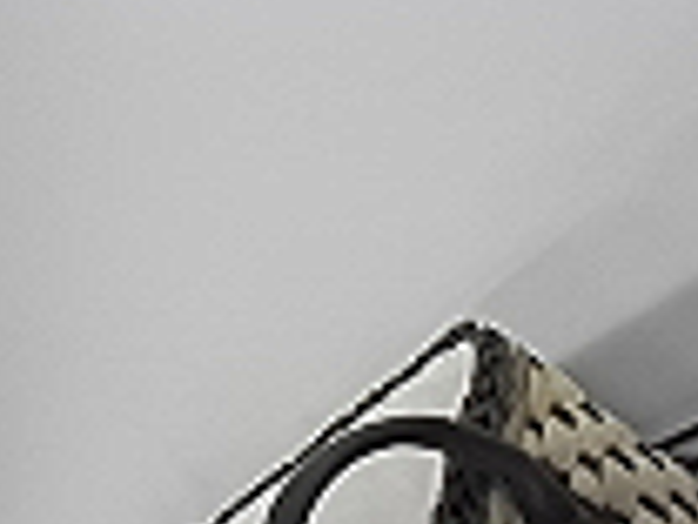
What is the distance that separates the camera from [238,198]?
430 millimetres

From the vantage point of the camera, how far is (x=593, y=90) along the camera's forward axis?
325 millimetres

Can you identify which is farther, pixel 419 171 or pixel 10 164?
pixel 10 164

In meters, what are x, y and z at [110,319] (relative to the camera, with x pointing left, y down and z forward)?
(0.225, 0.054, 0.542)

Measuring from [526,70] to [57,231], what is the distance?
40.8cm

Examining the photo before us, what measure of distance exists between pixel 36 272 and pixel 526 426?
0.500 m

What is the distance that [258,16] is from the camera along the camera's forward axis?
359mm

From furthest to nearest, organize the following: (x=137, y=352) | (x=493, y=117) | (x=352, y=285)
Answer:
(x=137, y=352) → (x=352, y=285) → (x=493, y=117)

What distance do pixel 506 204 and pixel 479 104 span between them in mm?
65

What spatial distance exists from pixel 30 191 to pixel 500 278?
398 mm

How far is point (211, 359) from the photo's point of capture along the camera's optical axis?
0.521 m

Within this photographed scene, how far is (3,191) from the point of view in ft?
1.667

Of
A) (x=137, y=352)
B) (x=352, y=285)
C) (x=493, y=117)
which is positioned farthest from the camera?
(x=137, y=352)

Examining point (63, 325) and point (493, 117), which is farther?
point (63, 325)

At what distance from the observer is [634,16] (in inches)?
11.92

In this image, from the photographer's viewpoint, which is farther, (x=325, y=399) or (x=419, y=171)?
(x=325, y=399)

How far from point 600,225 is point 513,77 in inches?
4.04

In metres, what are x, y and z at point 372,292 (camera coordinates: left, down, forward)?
(-0.017, 0.022, 0.431)

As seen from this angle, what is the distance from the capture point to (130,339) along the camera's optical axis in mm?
546

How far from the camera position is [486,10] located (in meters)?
0.320

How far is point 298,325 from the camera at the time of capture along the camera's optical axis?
0.466 m

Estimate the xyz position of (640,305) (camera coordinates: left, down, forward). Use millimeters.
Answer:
(-182, 27, 373)

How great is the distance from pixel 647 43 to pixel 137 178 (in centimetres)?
35.2
